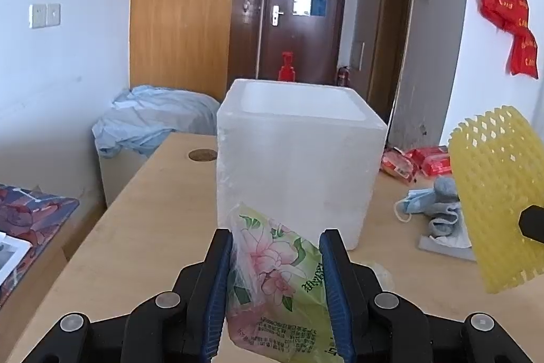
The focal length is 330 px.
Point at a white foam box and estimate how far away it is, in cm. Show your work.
Pixel: (298, 150)
Edge pixels: (218, 144), (376, 175)
Size in pixels = √((376 − 218)² + (175 − 144)²) = 161 px
Physical size ≈ 16.7 cm
Distance from the camera = focal length × physical size / size in pixels = 330 × 16.7 / 161 = 34.2 cm
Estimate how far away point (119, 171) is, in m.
1.401
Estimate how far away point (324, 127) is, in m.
0.310
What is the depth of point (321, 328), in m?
0.100
